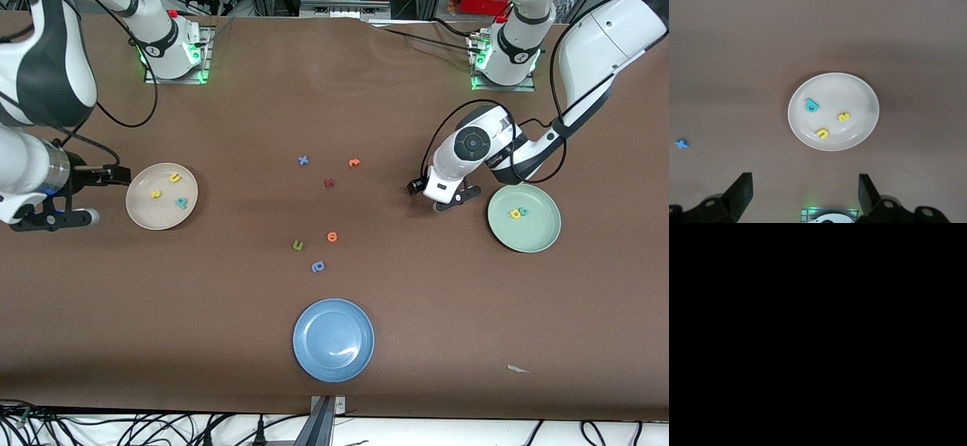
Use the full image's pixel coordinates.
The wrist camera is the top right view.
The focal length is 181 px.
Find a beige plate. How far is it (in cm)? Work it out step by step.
Pixel: (833, 111)
Endpoints: (788, 111), (879, 111)
Size in the image = 879 − 788 = 91 px
True size ≈ 19.8 cm
Distance = focal length × true size ÷ size in the image = 181 × 19.8 ÷ 91 = 39.4 cm
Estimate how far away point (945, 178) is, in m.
0.53
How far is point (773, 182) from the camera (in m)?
0.54
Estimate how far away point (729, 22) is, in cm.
32.4
